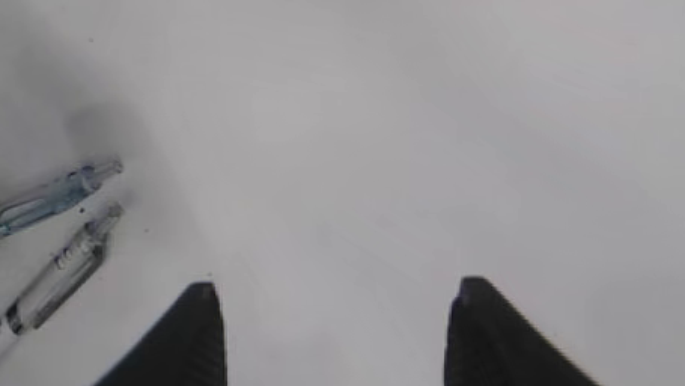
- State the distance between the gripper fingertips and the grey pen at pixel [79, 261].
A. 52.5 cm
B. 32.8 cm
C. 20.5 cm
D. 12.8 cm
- C
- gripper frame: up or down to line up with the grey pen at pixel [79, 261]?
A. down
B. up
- A
